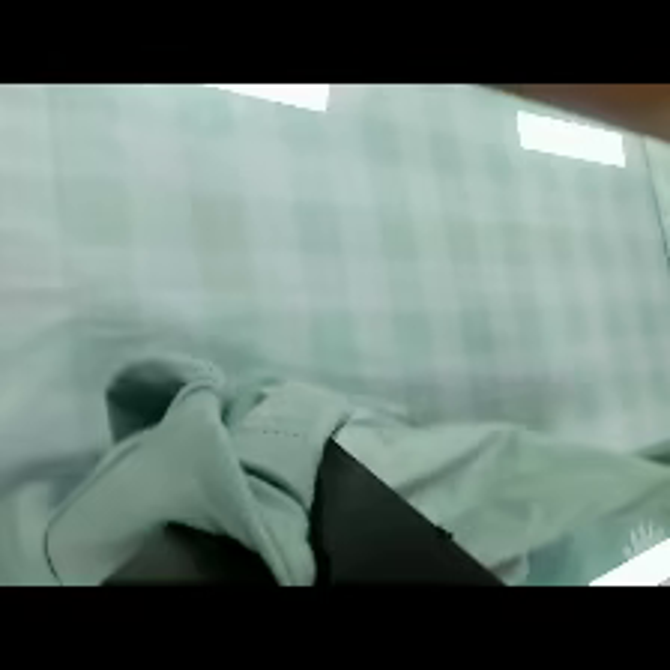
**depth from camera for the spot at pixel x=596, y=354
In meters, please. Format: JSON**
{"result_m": 0.659}

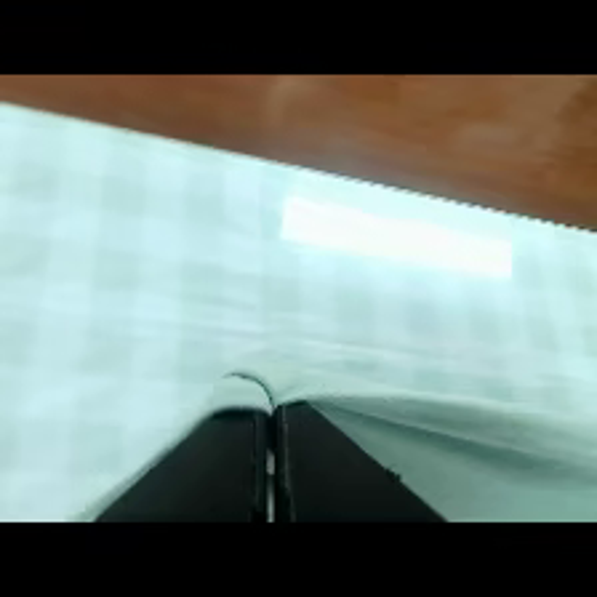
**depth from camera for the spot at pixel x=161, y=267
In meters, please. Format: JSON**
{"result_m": 0.558}

